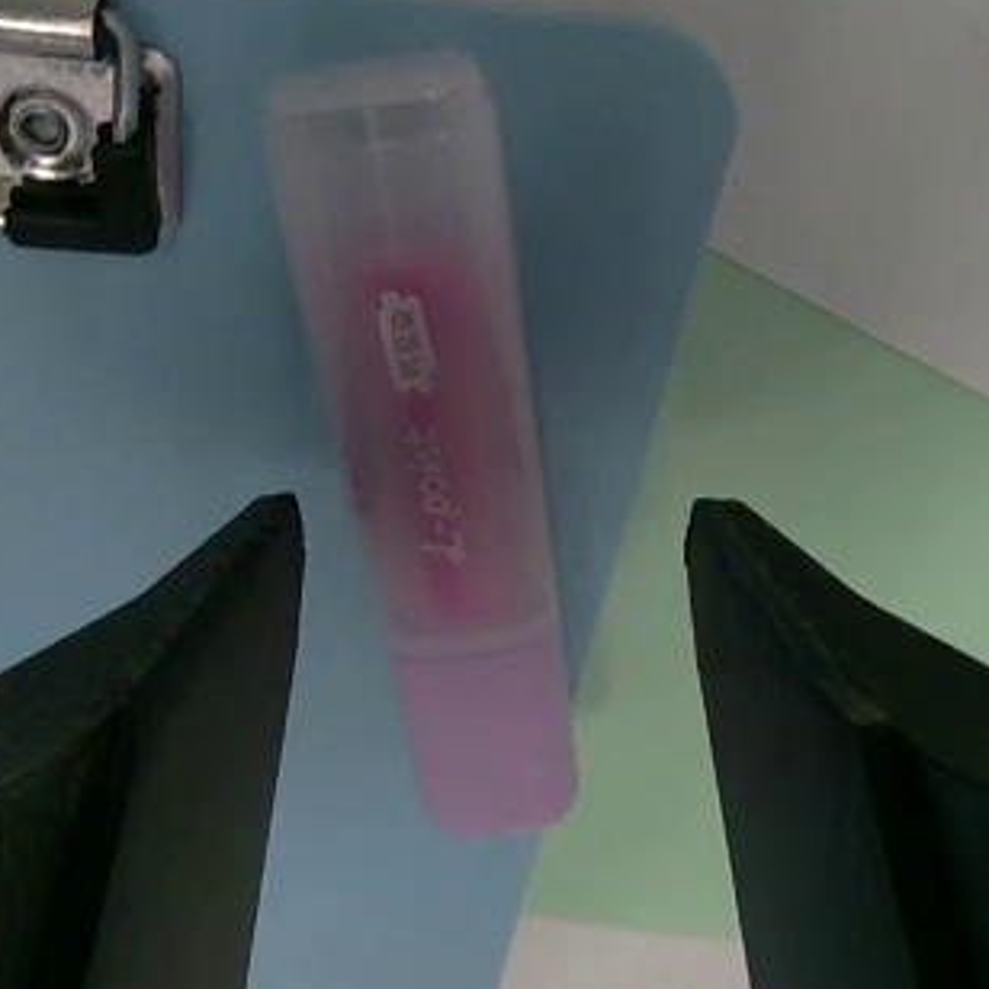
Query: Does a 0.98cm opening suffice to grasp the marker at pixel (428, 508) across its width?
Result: no
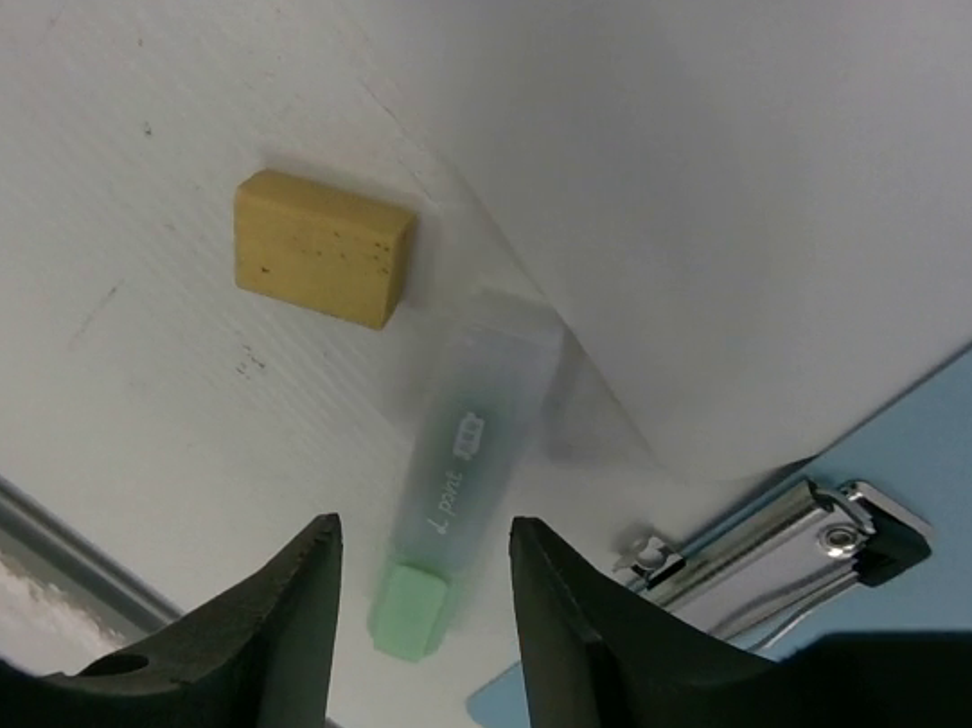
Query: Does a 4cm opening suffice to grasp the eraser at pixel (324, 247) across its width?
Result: yes
